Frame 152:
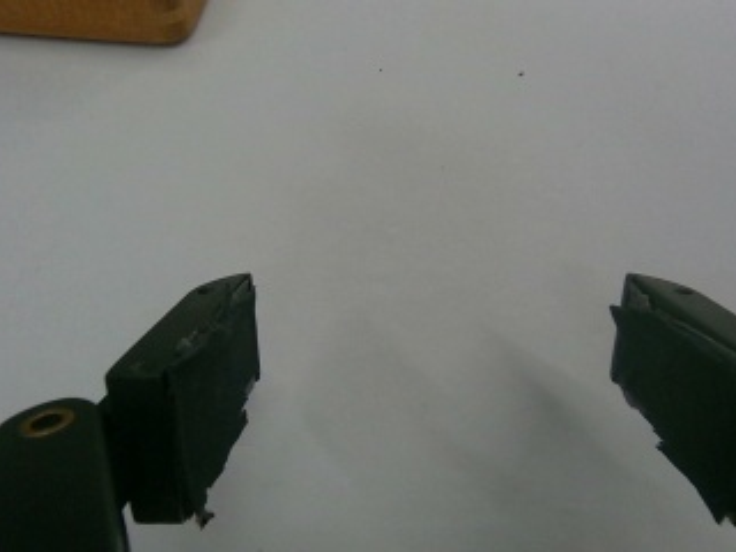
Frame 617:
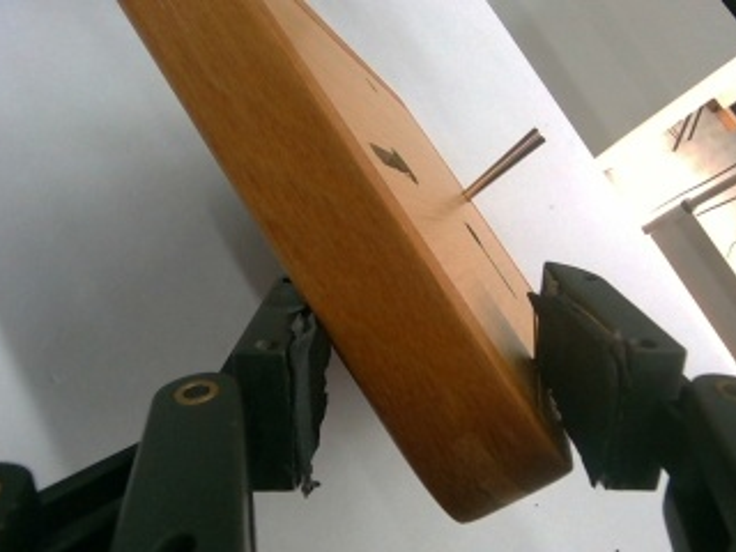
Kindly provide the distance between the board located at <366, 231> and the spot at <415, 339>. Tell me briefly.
Roughly 0.7 in in a straight line.
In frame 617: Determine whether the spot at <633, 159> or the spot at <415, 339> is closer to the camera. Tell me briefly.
That's the spot at <415, 339>.
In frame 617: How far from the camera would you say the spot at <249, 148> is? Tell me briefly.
Approximately 3.1 in.
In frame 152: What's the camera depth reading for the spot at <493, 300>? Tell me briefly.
Its depth is about 5.2 in.
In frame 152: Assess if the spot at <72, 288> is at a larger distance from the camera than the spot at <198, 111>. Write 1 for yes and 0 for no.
0
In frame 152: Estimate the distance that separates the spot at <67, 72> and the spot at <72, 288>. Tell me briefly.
Estimated: 3.3 in.
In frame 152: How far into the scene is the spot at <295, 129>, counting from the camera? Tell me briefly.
The depth is 6.3 in.
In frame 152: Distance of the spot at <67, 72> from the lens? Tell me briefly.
That's 6.7 in.
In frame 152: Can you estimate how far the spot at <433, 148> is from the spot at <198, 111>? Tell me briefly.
My estimate is 3.0 in.
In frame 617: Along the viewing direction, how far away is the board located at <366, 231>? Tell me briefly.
Somewhere near 3.0 in.
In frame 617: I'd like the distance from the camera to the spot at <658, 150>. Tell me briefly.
I'd estimate 121.7 in.
